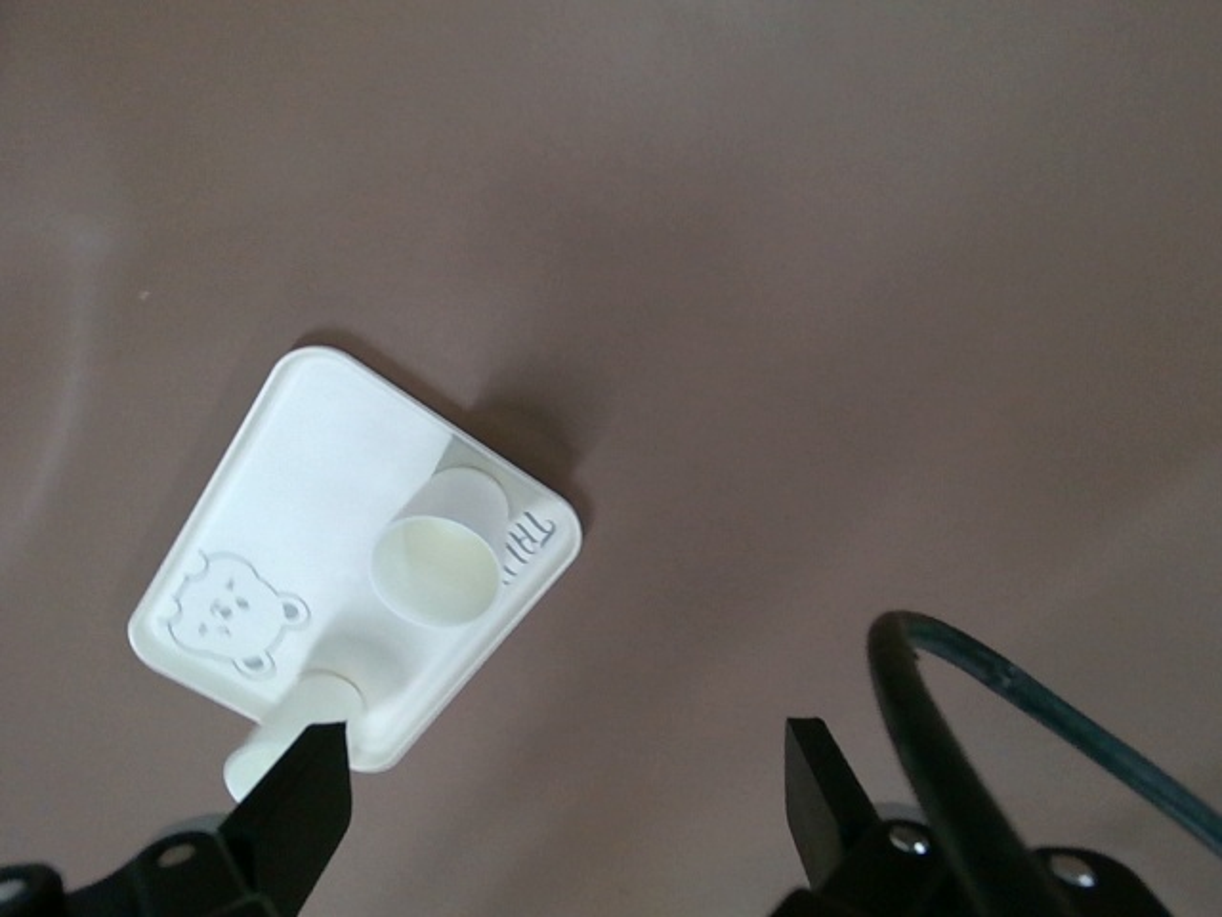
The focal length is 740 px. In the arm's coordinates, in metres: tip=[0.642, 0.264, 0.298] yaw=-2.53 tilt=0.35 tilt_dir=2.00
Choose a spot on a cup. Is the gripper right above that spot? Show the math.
Cup: at (440, 554)
Where the gripper would land: (625, 333)
Gap right in the image ≈ -0.104 m
Gap up in the image ≈ -0.112 m
Image right, in the arm's axes = (cos(yaw), sin(yaw)) = (cos(-2.53), sin(-2.53)) = (-0.819, -0.574)
Image up, in the arm's axes = (-sin(yaw), cos(yaw)) = (0.574, -0.819)
Move = gap right · image right + gap up · image up = -0.104 · (-0.819, -0.574) + (-0.112) · (0.574, -0.819) = (0.021, 0.151) m
Goal = tip + move = (0.642, 0.264) + (0.021, 0.151) = (0.663, 0.415) m
Length of the move = √(0.021² + 0.151²) = 0.152 m
Lined up (within 0.02 m)? 0.152 ≥ 0.02, so no
